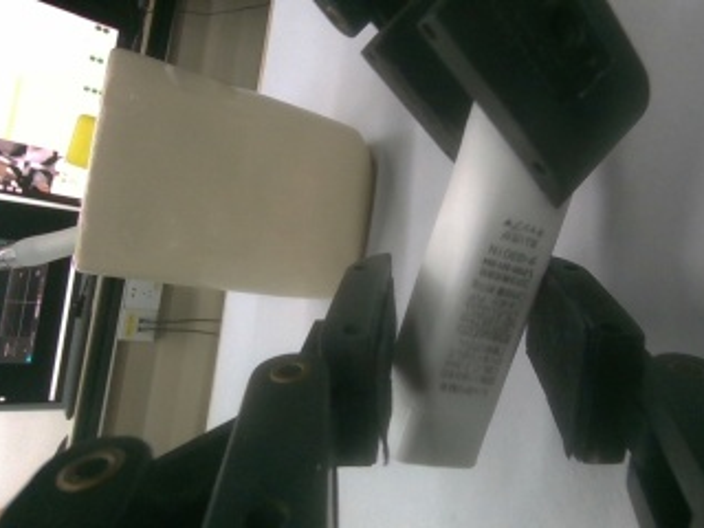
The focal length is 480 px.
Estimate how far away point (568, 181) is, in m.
0.083
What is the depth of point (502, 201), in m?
0.089
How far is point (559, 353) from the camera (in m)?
0.080
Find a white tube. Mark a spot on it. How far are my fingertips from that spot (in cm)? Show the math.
Where the fingertips would meet: at (456, 296), depth: about 11.4 cm
White tube: at (498, 225), depth: about 9.0 cm
Forward = object depth - fingertip depth = 9.0 - 11.4 = -2.4 cm
Right of the fingertips: about 0.6 cm
Down from the fingertips: about -1.5 cm
Total distance = sqrt(forward^2 + right^2 + down^2) = sqrt((-2.4)^2 + 0.6^2 + (-1.5)^2) = 2.9 cm
